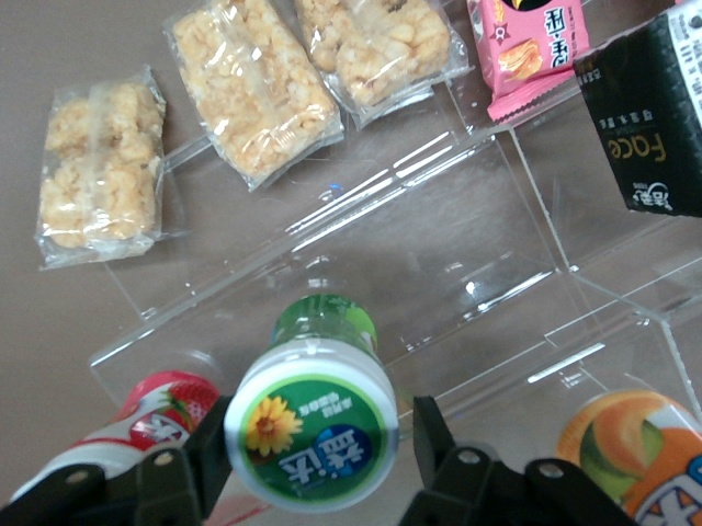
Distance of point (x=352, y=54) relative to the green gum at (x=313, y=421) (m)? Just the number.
0.183
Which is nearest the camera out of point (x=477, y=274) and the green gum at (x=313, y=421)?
green gum at (x=313, y=421)
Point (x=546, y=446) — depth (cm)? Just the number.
31.4
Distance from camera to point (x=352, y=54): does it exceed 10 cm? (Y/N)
Y.
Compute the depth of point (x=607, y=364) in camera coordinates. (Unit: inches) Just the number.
11.9
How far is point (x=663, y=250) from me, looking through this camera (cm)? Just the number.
28.7
